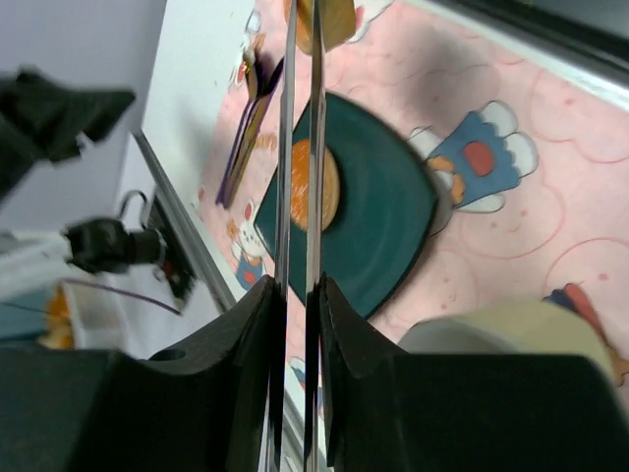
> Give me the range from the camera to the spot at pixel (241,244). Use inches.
19.9in
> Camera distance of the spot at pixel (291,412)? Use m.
0.442m
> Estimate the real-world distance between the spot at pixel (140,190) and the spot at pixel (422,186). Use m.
0.683m
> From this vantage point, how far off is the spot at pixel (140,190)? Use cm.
79.4cm
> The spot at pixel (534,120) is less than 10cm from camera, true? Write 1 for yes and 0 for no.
0
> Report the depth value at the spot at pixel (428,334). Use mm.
176mm
